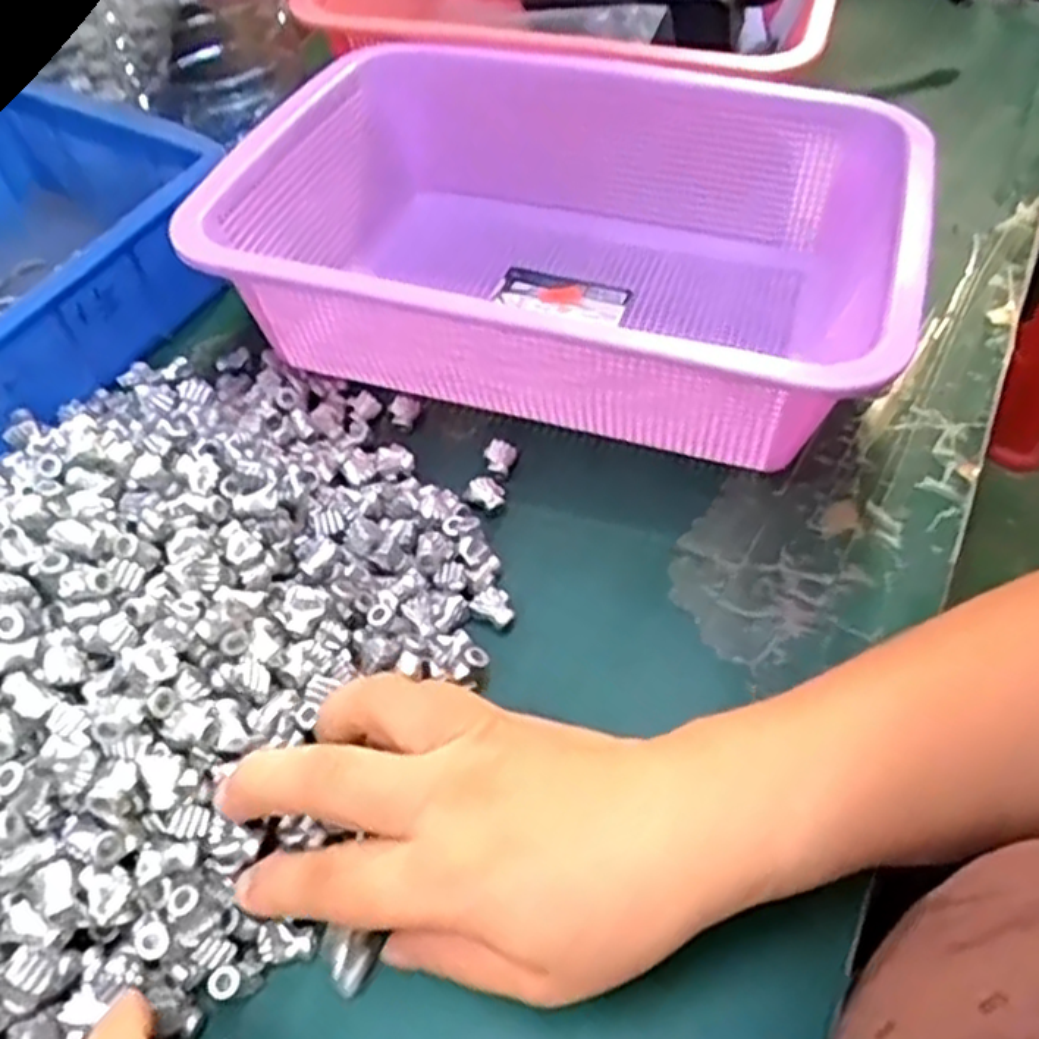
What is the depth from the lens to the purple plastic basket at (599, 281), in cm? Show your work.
Opposite edges: (185, 197), (925, 311)
Physical size across the view ~ 35.4 cm
Size in pixels = sqrt((925 - 185)**2 + (311 - 197)**2) = 749 px
Focal length ~ 930 px
Depth = focal length * physical size / size in pixels = 930 * 35.4 / 749 = 44.0 cm
